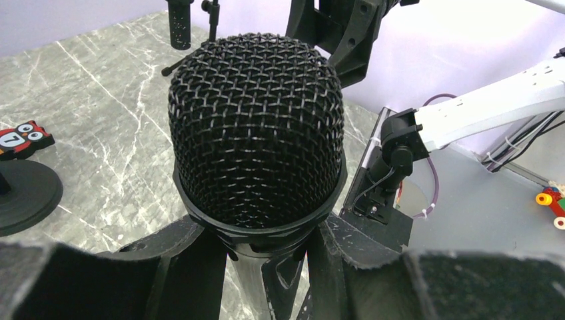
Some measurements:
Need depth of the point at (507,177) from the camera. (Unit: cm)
The z-distance from the camera to the point at (507,177) is 70.7 cm.
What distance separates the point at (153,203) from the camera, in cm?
Looking through the camera, the point at (153,203) is about 42.7 cm away.
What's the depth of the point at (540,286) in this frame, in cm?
The camera is separated from the point at (540,286) by 3.1 cm.
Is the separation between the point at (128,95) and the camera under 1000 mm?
Yep
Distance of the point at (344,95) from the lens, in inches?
The point at (344,95) sits 32.0 in from the camera.
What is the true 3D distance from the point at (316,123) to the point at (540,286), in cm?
A string stretched from the point at (316,123) to the point at (540,286) would measure 4.8 cm.
